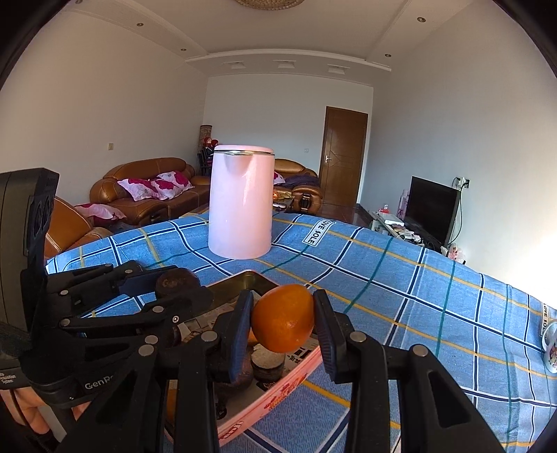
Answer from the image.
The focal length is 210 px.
The depth at the surface at [325, 242] is eighteen inches.
The image puts the surface at [222, 63] at a depth of one hundred sixteen inches.
Relative to the camera, the surface at [320, 295] sits at a depth of four inches.
The distance between the lens and the surface at [212, 233] is seventeen inches.
Looking through the camera, the surface at [361, 305] is about twelve inches away.
Checking the surface at [190, 124] against the surface at [170, 98], the one with less depth is the surface at [170, 98].
